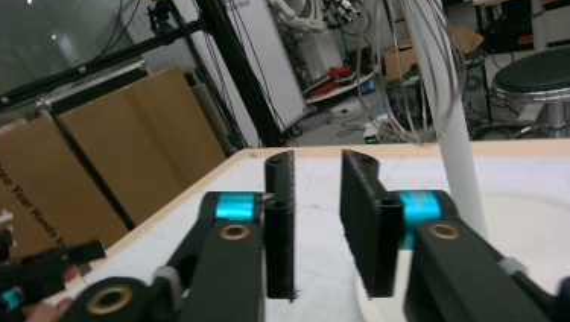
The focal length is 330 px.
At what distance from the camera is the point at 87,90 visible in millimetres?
1935

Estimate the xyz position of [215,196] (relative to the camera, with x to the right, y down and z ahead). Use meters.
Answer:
(-0.018, 0.009, 0.085)

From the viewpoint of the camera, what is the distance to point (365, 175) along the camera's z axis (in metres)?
0.090

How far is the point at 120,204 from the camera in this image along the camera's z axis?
1.882 m

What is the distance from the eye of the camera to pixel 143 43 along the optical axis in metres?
1.284

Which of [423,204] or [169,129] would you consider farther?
[169,129]

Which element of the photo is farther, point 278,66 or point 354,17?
point 354,17

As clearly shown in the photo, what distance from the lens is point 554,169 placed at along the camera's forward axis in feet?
1.095

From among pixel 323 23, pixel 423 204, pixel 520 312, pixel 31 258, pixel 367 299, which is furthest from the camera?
pixel 323 23

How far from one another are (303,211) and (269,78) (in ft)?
7.027

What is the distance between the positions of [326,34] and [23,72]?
7.827ft

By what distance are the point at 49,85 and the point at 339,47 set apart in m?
2.702

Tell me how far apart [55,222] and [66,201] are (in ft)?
0.384

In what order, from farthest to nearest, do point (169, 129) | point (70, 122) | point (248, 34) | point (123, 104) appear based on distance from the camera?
point (248, 34) > point (169, 129) > point (123, 104) > point (70, 122)

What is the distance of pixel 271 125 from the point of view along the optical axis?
1.620 meters

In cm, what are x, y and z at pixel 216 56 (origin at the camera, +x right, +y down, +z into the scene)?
(-31.6, -48.2, 153.3)

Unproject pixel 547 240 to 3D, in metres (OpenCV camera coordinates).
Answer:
(0.206, 0.062, 0.256)

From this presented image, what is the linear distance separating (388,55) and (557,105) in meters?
1.669

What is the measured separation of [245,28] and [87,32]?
1235mm

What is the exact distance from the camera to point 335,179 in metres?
0.499

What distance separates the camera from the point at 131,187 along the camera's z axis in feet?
6.274

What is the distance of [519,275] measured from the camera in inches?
2.41

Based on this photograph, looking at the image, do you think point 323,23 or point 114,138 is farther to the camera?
point 323,23
